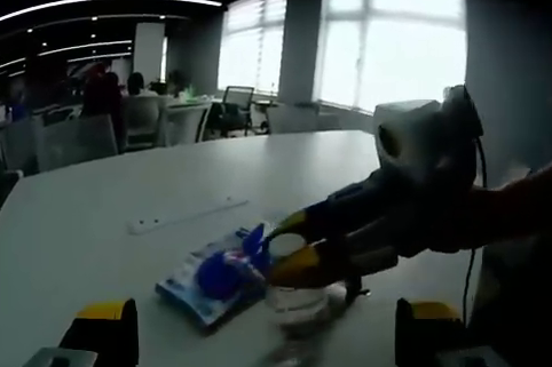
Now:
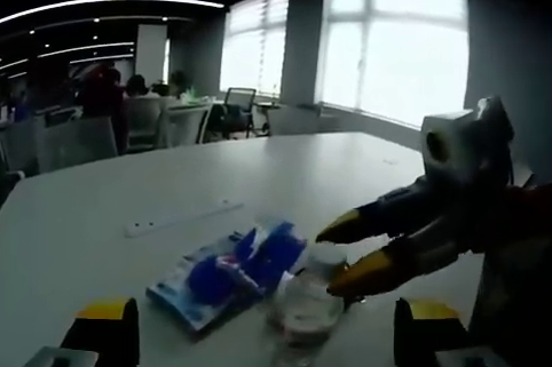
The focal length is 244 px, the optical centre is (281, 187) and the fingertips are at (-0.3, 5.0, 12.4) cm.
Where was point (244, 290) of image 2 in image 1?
[252, 285]
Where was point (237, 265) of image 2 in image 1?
[246, 260]
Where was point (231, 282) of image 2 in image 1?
[239, 277]
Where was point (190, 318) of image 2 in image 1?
[201, 313]
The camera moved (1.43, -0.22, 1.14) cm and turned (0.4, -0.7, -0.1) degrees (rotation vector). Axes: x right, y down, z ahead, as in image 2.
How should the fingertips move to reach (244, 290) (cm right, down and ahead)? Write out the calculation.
In image 1: (252, 285)
Lens distortion: too large to triangulate
Depth by eye ≈ 34.9 cm
Right of the camera ≈ -5.7 cm
Down from the camera ≈ 15.9 cm
Offset = (right, down, depth) − fingertips = (-5.7, 15.9, 34.9) − (-0.3, 5.0, 12.4) = (-5.4, 10.9, 22.5) cm
Between the fingers? no
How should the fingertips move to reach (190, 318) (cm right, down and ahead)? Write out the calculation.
In image 1: (201, 313)
Lens distortion: too large to triangulate
Depth by eye ≈ 29.0 cm
Right of the camera ≈ -12.8 cm
Down from the camera ≈ 18.4 cm
Offset = (right, down, depth) − fingertips = (-12.8, 18.4, 29.0) − (-0.3, 5.0, 12.4) = (-12.5, 13.4, 16.6) cm
Between the fingers? no
